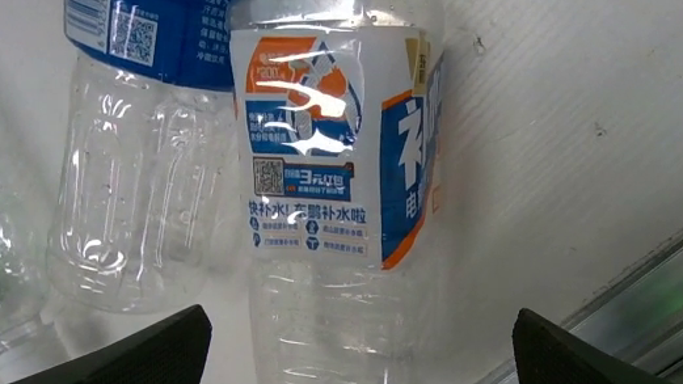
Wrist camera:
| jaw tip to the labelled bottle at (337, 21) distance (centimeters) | 8 |
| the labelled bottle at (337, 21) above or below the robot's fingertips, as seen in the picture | above |
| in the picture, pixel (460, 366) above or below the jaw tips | below |
